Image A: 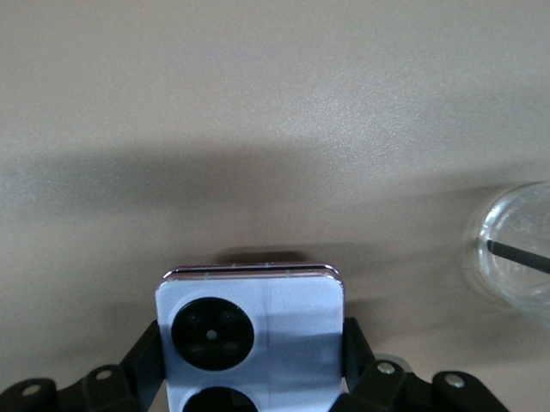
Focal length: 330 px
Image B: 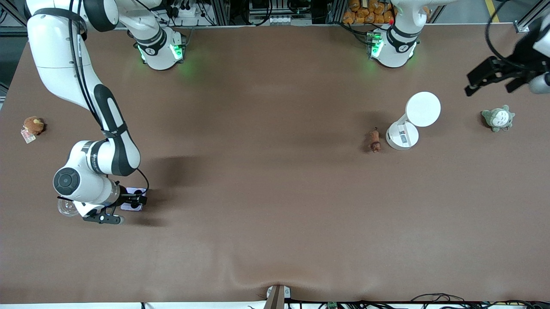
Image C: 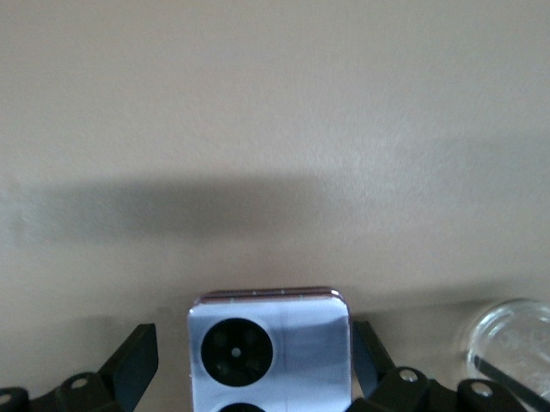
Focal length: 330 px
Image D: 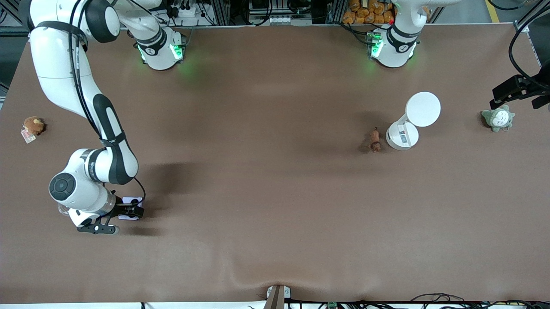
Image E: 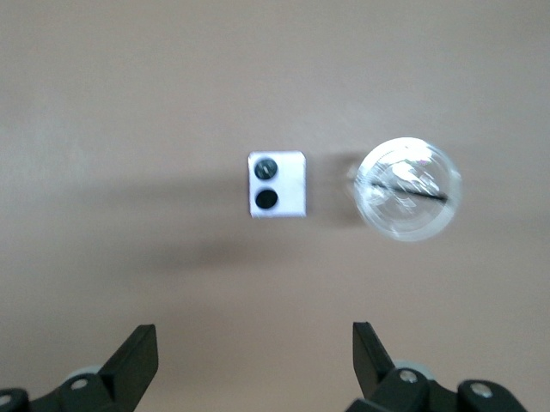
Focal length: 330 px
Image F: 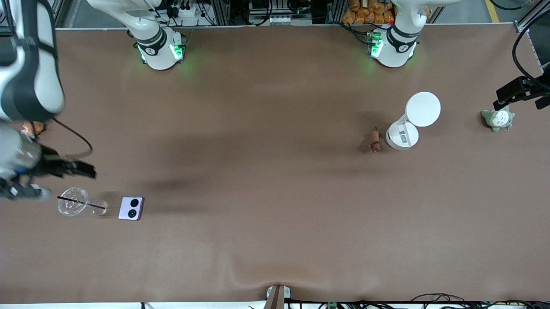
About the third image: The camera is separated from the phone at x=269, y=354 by 15.0 cm.
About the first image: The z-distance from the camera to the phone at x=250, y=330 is 13.3 cm.
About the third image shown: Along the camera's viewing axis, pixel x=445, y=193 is 16.0 cm out.
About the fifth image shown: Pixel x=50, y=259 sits 48.0 cm from the camera.
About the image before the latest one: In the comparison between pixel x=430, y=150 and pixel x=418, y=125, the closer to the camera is pixel x=430, y=150.
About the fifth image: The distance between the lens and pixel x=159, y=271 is 47.9 cm.
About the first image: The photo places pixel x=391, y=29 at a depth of 14.5 cm.
